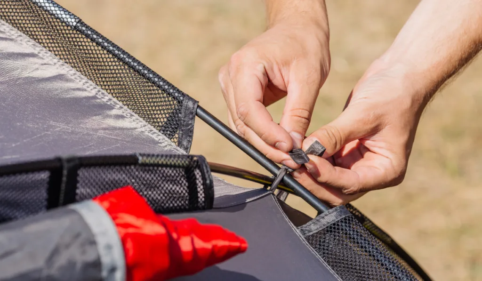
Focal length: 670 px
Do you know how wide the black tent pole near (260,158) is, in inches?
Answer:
0.3 inches.
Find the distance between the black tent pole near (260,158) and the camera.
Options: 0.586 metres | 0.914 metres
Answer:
0.586 metres
